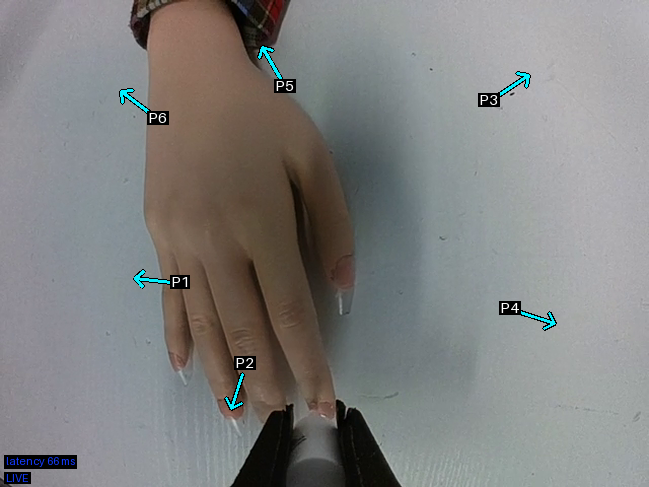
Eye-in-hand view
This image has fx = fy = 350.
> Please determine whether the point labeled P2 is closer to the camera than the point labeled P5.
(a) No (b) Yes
b
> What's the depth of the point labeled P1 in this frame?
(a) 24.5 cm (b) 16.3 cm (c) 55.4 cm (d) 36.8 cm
b
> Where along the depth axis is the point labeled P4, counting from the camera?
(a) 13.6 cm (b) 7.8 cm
a
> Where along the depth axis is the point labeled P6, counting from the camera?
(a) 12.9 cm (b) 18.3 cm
b
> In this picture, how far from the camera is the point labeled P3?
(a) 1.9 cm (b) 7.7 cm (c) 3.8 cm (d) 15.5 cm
d
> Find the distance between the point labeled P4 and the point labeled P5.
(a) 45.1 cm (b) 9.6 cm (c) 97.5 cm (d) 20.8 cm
d
